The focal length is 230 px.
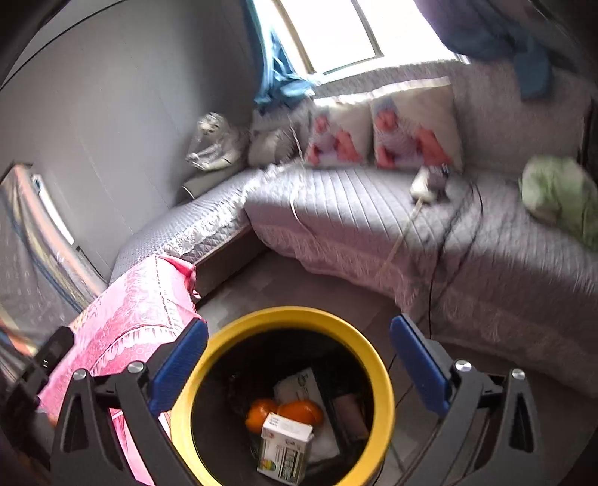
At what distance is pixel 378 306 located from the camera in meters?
0.83

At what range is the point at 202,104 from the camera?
165.2 centimetres

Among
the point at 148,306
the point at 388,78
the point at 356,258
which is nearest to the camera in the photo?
the point at 148,306

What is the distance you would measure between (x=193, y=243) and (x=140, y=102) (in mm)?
1518

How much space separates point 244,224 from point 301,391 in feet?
3.31

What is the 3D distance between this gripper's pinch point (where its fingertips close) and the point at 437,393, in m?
0.09

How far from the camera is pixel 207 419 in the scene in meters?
0.24

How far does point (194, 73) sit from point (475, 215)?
235.8 centimetres

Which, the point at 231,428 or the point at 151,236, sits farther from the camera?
the point at 151,236

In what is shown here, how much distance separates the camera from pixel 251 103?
192.1cm

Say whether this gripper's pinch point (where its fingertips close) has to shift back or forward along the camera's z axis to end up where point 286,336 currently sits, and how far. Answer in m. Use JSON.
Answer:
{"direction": "forward", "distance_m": 0.174}

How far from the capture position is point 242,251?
1293 millimetres

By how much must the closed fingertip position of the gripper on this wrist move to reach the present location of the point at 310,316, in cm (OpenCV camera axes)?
(1.3, 4.1, 15.0)

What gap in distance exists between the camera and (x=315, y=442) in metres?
0.23

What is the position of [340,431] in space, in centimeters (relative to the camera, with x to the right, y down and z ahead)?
(5.5, 23.7, 23.5)

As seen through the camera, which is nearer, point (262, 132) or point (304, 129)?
point (304, 129)

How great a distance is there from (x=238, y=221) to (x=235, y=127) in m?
1.19

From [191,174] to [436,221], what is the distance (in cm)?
198.1

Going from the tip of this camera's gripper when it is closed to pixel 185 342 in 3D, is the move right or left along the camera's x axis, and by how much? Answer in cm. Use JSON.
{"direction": "left", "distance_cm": 5.2}

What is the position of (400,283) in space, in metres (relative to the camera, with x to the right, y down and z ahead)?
(0.257, 0.076, 0.542)

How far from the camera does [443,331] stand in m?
0.51

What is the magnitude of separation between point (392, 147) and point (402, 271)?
547 mm

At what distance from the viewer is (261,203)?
999mm

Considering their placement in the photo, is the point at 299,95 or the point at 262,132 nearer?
the point at 299,95

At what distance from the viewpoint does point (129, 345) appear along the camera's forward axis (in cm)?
31.1

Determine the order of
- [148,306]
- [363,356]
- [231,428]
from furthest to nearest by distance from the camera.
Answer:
[148,306] → [231,428] → [363,356]

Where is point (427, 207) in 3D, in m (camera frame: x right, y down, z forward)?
(0.337, -0.121, 0.526)
